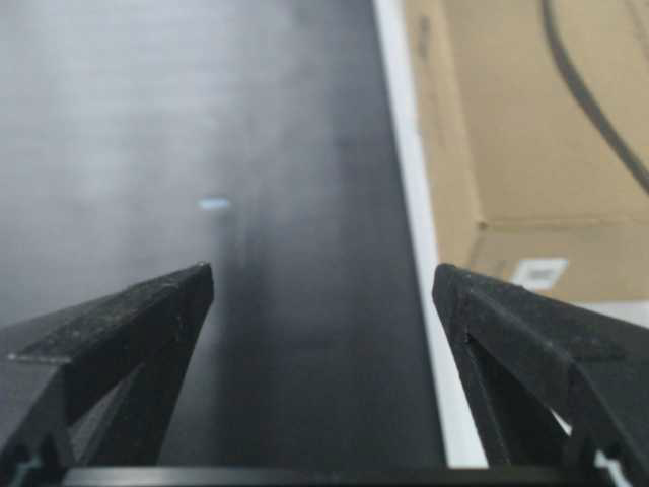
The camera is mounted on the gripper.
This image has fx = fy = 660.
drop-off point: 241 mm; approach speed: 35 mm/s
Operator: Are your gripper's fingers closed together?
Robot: No, they are spread apart.
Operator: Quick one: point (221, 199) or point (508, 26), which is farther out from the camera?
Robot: point (221, 199)
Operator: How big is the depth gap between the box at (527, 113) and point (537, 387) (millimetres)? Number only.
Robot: 195
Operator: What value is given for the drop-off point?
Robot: The drop-off point is given as 241 mm.
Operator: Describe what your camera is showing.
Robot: Two dark gripper fingers are open over a dark surface with a small pale blue spot on it, and a brown cardboard box with a dark stripe sits to the right.
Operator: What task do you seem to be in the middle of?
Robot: Possibly reaching for something small
